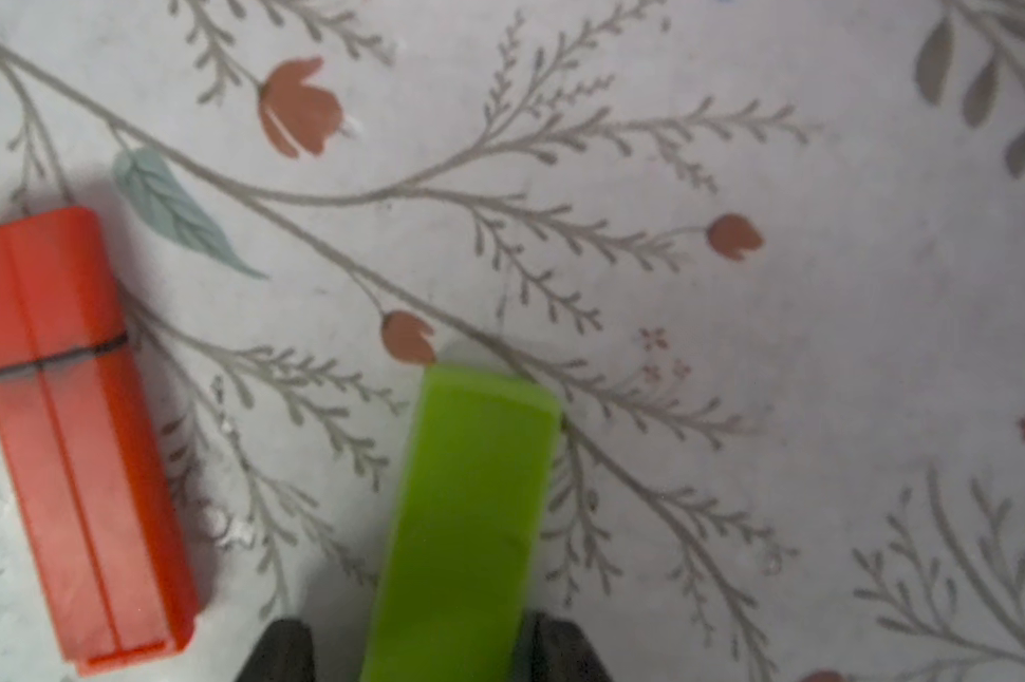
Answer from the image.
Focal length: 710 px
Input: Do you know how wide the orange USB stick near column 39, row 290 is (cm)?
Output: Just about 1.8 cm.
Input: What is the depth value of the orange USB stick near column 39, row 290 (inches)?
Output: The camera is 3.4 in from the orange USB stick near column 39, row 290.
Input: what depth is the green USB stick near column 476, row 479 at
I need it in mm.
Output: The depth is 89 mm.
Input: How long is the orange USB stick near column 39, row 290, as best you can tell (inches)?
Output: Estimated 2.2 in.
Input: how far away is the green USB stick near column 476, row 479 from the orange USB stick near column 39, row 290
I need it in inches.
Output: Around 2.3 in.
